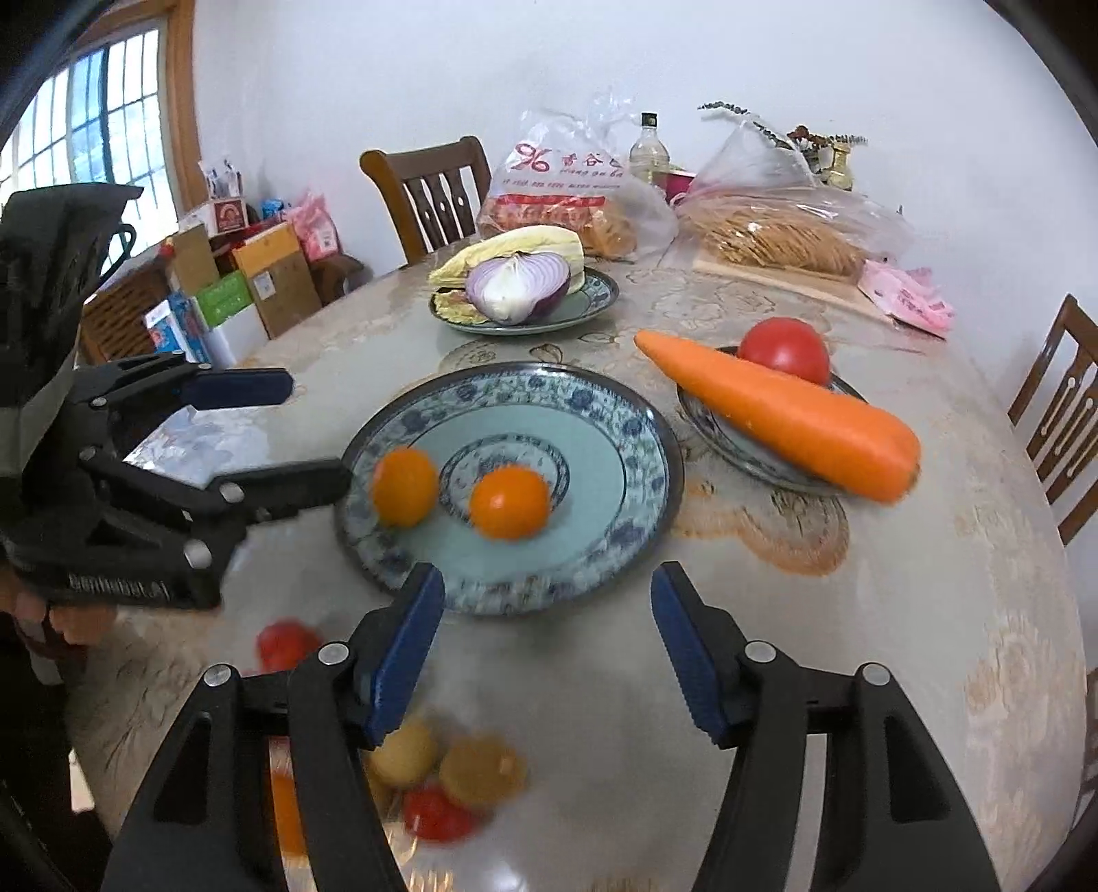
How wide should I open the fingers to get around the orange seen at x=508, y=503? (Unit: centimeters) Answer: 3.4
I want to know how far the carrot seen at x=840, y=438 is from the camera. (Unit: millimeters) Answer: 163
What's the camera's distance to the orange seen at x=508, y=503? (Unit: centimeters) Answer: 17.1
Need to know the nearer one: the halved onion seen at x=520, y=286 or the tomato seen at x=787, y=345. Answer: tomato
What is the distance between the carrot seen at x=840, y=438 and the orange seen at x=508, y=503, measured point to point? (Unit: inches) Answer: 6.1
